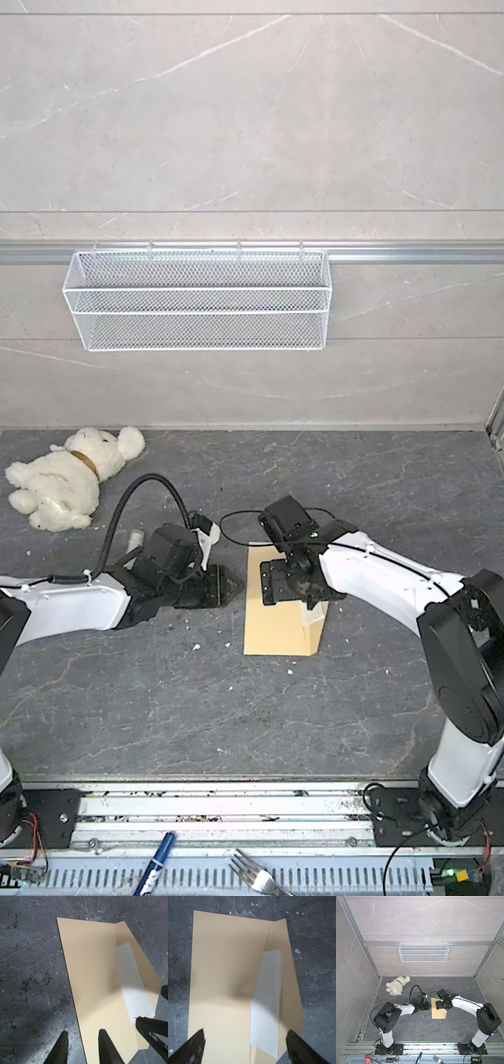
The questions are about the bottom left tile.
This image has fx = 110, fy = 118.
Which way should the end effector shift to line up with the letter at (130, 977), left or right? Right
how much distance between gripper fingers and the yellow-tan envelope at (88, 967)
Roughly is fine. Approximately 8 cm
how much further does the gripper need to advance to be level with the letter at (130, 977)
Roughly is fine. Approximately 10 cm
